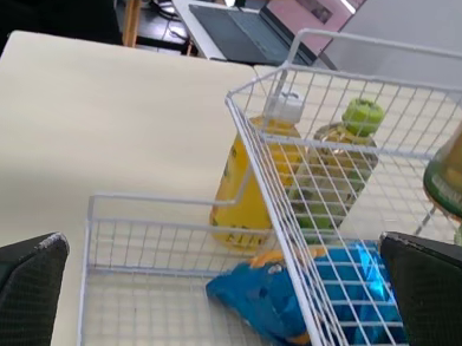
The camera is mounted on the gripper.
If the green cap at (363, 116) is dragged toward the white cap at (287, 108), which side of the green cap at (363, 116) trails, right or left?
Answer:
right
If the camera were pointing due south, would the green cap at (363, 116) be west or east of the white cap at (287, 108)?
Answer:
west
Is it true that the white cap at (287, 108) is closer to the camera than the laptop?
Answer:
yes
